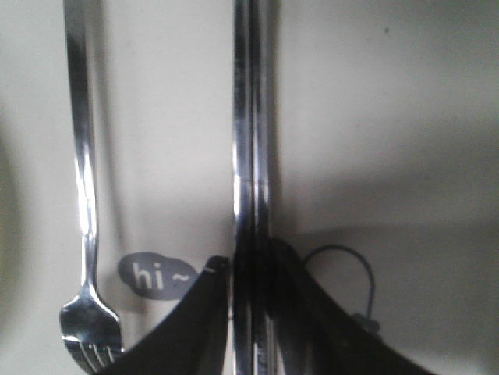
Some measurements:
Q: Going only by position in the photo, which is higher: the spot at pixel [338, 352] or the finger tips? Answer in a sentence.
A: In the photo, the finger tips appear higher than the spot at pixel [338, 352].
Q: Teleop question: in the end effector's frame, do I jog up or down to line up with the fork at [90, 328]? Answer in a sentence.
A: For pointing at the fork at [90, 328], the required vertical shift in gripper coordinates is down.
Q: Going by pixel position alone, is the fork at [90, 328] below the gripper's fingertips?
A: Yes.
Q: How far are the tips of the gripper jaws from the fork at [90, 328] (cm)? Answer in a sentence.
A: Distance from the claw tips to the fork at [90, 328] is estimated at 6.2 centimeters.
